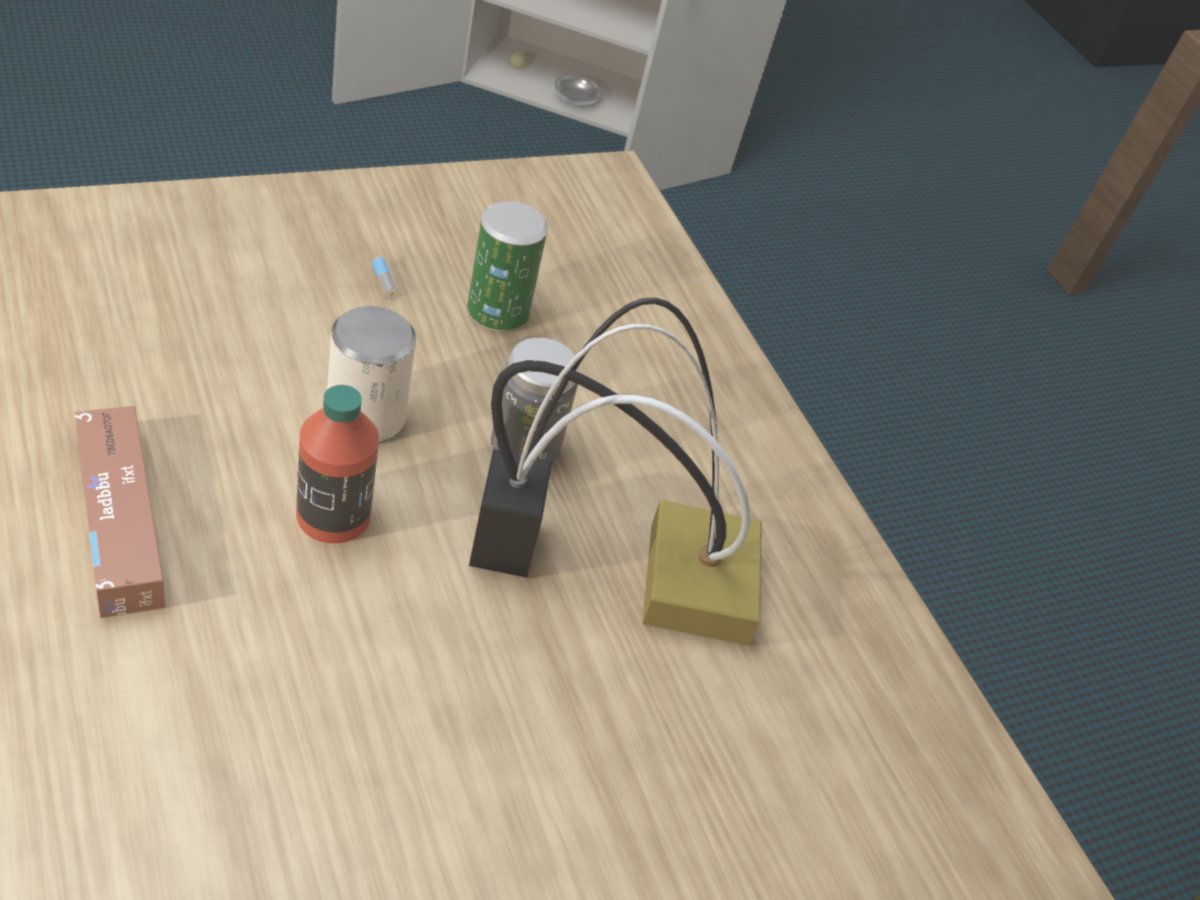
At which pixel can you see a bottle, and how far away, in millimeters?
(336,468), 1043 millimeters

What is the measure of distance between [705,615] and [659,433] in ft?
0.561

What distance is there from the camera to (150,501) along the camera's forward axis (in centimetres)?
106.0

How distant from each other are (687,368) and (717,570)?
0.980ft

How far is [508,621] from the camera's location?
3.593ft

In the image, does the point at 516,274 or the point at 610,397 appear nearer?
the point at 610,397

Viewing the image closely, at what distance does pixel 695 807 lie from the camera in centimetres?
101.1

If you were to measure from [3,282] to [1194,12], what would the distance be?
330.4 centimetres

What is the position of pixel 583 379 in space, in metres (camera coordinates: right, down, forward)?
(-0.013, -0.055, 1.006)

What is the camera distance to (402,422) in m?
1.207

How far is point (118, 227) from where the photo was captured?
132.9cm

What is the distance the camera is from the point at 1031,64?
3462 mm

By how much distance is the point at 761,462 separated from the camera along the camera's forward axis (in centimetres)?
128.4

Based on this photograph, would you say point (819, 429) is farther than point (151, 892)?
Yes

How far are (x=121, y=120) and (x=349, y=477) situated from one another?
1773 mm

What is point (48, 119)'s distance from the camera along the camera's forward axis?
2484 millimetres

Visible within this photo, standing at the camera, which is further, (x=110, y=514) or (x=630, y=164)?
(x=630, y=164)

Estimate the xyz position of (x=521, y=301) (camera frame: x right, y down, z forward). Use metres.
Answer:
(-0.079, -0.150, 1.311)
